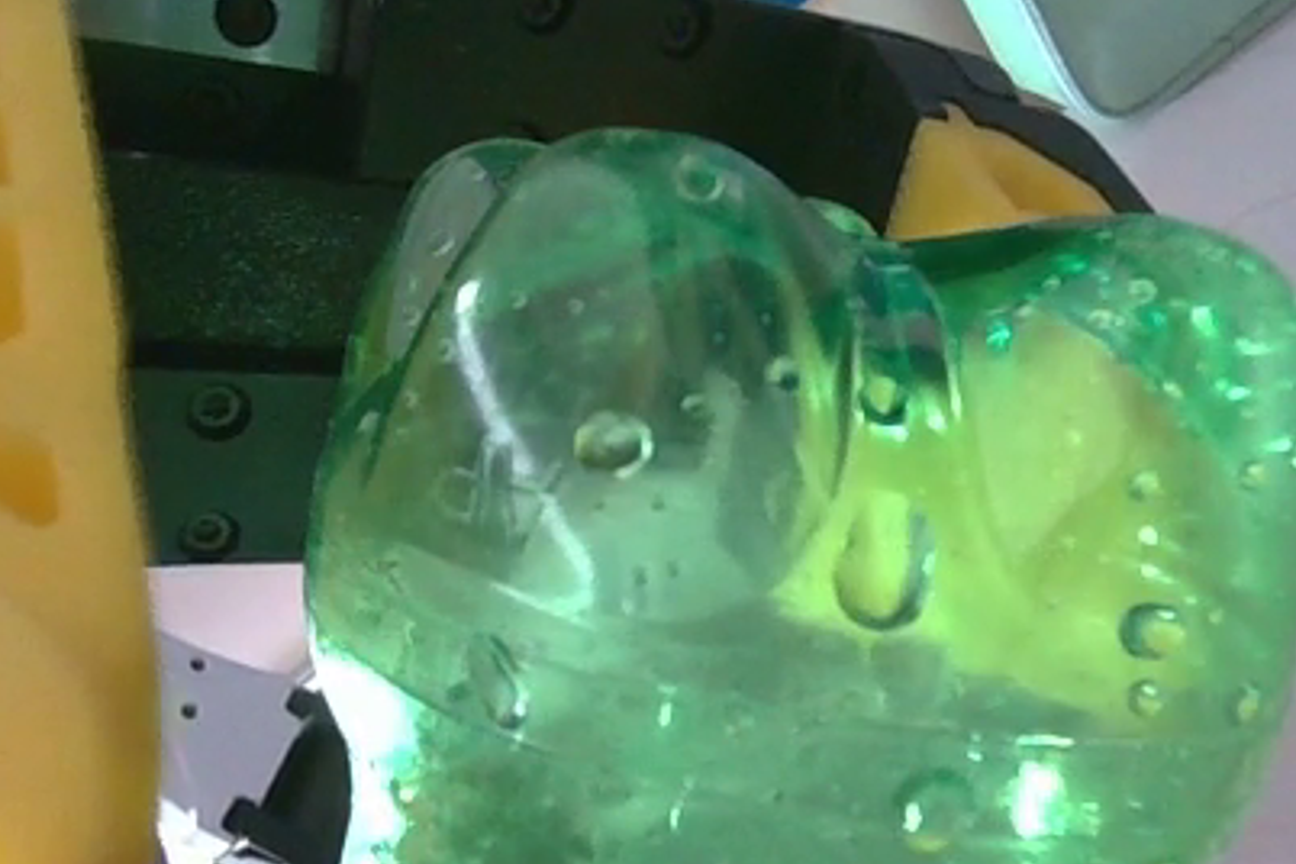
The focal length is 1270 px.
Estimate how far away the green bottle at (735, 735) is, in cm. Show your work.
True size ≈ 4.6 cm
Opposite edges: (335, 710), (1259, 768)
Size in the image = √((1259 - 335)² + (768 - 710)²) = 926 px
Depth = focal length × true size / size in the image = 1270 × 4.6 / 926 = 6.3 cm
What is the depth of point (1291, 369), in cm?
6.0
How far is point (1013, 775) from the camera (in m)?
0.060
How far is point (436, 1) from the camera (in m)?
0.122
